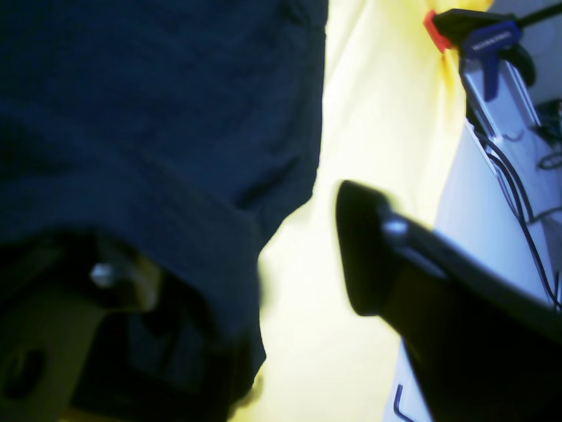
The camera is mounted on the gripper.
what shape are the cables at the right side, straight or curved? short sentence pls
They are long, thin and curved.
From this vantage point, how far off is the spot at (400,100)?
Looks like 0.409 m.
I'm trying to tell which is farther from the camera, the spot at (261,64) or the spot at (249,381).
The spot at (261,64) is farther.
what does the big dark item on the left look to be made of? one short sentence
It looks like it's made of fabric.
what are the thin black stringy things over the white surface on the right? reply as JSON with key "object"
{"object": "cables"}
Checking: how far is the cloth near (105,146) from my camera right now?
That's 0.155 m.
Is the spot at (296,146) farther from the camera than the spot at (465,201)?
no
